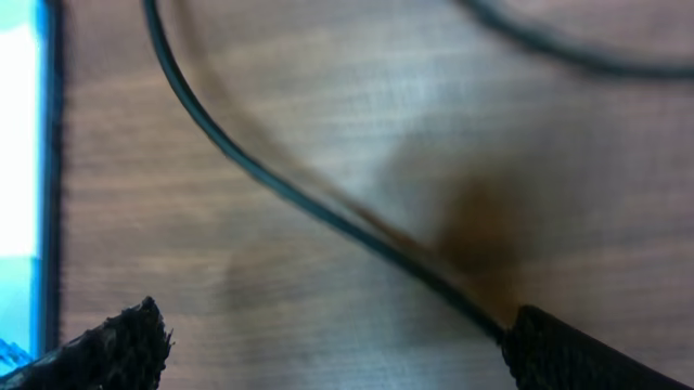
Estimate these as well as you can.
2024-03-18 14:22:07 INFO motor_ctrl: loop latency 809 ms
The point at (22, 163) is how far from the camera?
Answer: ~13 centimetres.
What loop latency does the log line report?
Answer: 809 ms
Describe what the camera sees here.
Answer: A thin dark cable runs diagonally across a brown wood-grain surface, with its lower end at a black gripper finger. Another dark, blurry stretch of cable is at the top right. On the left is a bright white and light blue area with a dark edge, and a second black finger pokes in at the bottom left.
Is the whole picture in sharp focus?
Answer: No, much of it is blurry, especially the background surface.
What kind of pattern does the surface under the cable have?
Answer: It has a streaky brown wood-grain pattern.
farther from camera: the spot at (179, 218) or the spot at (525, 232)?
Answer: The spot at (179, 218).
